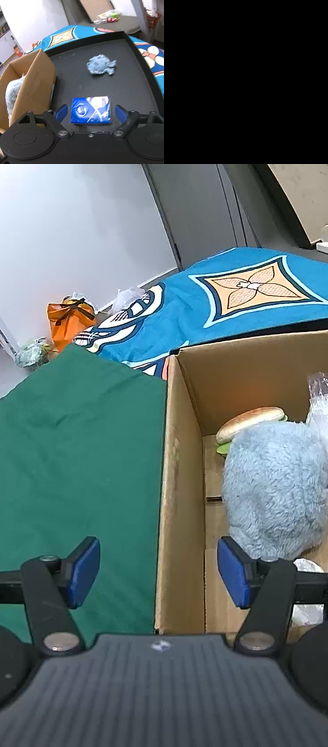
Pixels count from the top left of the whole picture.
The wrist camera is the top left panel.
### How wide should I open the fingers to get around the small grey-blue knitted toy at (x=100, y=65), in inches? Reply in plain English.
Around 2.9 in across.

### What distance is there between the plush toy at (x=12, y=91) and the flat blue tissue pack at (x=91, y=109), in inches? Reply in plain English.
About 7.0 in apart.

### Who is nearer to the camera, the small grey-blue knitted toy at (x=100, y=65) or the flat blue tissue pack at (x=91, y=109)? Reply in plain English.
The flat blue tissue pack is nearer the lens.

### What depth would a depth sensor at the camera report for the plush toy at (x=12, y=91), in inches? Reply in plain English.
It's 6.1 in away.

